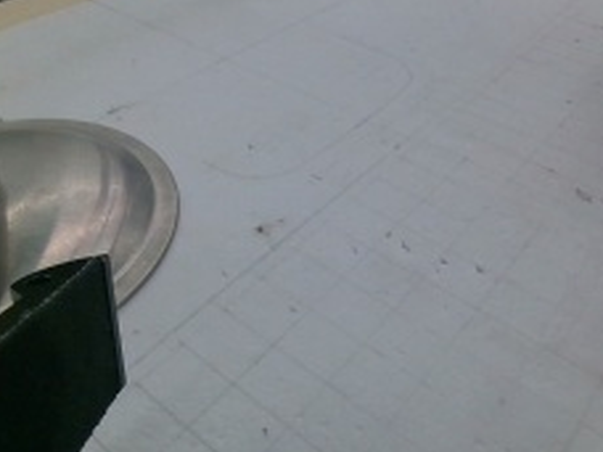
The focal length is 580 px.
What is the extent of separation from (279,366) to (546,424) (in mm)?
87

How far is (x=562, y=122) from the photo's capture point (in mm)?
300

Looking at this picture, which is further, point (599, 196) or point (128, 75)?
point (128, 75)

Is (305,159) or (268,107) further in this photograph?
(268,107)

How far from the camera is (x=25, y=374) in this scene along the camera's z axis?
70 mm

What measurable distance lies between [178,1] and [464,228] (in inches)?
10.72

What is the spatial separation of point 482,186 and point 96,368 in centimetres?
21.0

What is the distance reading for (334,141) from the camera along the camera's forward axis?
0.284m

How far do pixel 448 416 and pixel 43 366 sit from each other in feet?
0.440

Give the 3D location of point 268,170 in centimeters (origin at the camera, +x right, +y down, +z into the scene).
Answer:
(-1.5, -2.5, 26.5)

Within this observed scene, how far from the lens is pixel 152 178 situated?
0.258 m

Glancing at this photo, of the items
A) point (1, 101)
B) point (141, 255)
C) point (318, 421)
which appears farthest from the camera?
point (1, 101)

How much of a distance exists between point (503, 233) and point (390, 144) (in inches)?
3.00

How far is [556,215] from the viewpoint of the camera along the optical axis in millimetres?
245

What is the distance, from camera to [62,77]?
324 millimetres

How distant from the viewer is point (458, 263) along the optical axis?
8.78 inches

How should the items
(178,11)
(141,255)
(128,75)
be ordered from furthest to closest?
(178,11)
(128,75)
(141,255)

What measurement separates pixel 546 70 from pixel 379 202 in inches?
6.71

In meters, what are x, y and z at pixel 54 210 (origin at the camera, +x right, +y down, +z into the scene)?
(-0.098, -0.006, 0.236)

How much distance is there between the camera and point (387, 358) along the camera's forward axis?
190 mm

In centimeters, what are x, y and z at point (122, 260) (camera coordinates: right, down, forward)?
(-6.6, 1.3, 21.7)

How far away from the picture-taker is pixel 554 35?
1.243 feet
